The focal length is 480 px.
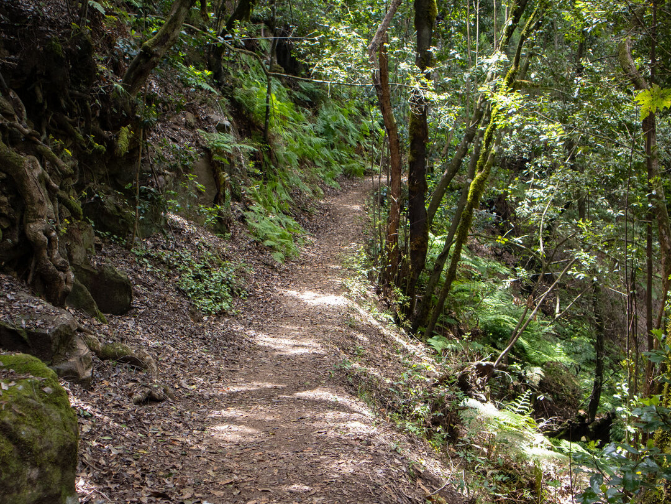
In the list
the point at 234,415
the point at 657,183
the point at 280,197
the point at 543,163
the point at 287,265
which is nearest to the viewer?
the point at 234,415

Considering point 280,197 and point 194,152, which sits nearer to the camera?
point 194,152

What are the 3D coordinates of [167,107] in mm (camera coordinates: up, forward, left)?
(3340, 10716, 3893)

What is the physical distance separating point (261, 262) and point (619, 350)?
9.95 meters

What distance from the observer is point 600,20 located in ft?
27.6

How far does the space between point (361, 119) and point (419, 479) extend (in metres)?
23.6

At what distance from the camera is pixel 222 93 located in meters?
14.7

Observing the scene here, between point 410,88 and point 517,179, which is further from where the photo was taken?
point 517,179

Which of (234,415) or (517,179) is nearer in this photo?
(234,415)

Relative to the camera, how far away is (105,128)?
8054 millimetres

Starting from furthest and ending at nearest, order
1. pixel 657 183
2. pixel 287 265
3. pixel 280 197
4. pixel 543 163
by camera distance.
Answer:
pixel 280 197
pixel 287 265
pixel 543 163
pixel 657 183

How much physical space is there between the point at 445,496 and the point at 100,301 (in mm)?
5316

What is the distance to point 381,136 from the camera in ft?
52.7

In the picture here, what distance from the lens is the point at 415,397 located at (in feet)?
25.0

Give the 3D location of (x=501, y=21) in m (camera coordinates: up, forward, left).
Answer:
(7.65, 16.29, -5.48)

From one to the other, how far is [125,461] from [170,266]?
526 centimetres

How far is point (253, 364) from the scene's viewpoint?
7.42m

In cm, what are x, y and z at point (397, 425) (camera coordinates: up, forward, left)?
(-238, 662, -84)

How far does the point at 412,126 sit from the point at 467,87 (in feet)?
8.89

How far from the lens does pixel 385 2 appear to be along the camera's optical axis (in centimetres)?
1504

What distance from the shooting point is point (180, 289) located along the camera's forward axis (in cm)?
867

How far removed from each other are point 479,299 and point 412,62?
6378 mm

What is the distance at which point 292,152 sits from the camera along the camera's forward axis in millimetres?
17971
